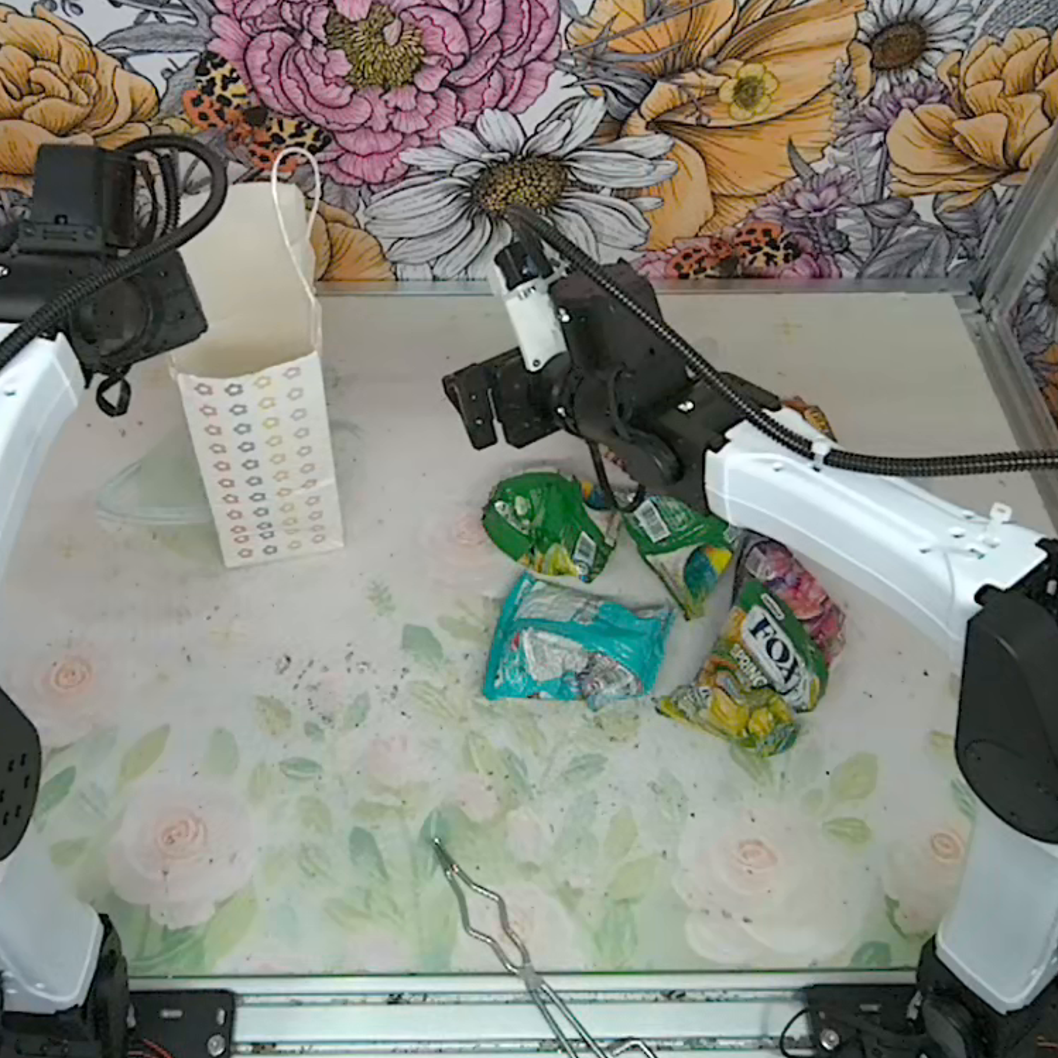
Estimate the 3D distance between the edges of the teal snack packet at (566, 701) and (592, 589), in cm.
9.7
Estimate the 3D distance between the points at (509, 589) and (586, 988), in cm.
32.4
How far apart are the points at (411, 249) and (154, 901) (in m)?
0.71
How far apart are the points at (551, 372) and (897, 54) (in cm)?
55.1
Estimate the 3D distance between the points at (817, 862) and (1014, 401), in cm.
58.1
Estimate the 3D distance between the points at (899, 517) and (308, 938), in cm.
54.3
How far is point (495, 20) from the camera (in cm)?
101.9
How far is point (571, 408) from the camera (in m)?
0.76
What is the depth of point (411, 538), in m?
1.03
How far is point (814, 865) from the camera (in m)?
0.84
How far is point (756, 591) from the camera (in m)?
0.88
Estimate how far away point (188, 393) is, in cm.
80.8
